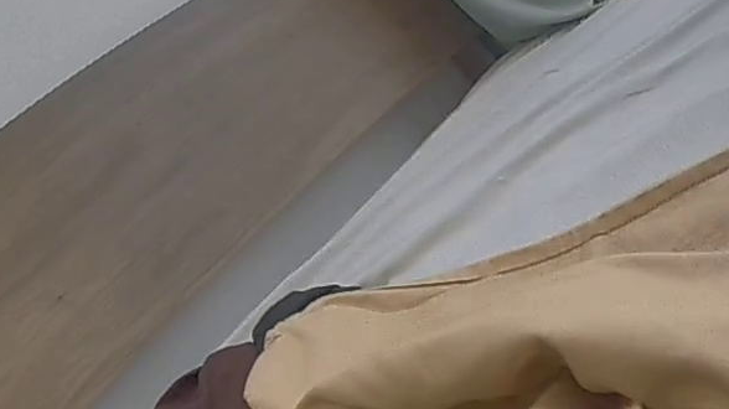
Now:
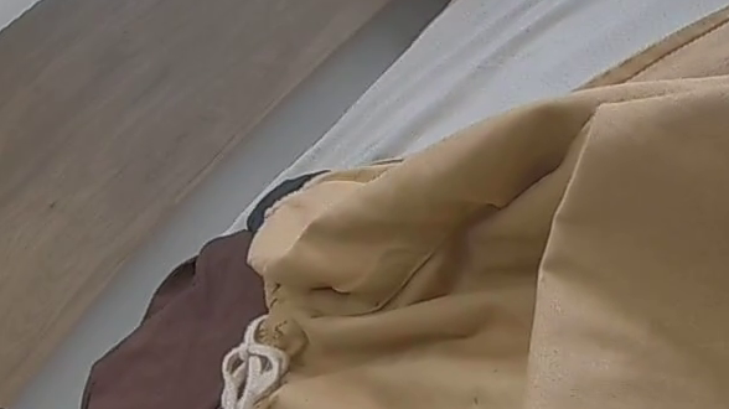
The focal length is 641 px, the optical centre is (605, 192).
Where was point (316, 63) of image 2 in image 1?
[331, 157]
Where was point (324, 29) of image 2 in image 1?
[339, 122]
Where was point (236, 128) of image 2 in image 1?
[248, 222]
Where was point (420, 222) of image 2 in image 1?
[421, 391]
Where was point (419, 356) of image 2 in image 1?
out of view
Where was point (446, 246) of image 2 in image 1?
out of view
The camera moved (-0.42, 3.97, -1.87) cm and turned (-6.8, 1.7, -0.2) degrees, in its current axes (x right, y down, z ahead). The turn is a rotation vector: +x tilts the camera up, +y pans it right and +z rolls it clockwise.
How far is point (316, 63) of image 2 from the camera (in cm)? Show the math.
In image 1: (331, 157)
Lens distortion: too large to triangulate
Depth ≈ 109.8 cm
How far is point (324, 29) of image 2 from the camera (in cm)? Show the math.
In image 1: (339, 122)
Lens distortion: too large to triangulate
Depth ≈ 112.2 cm
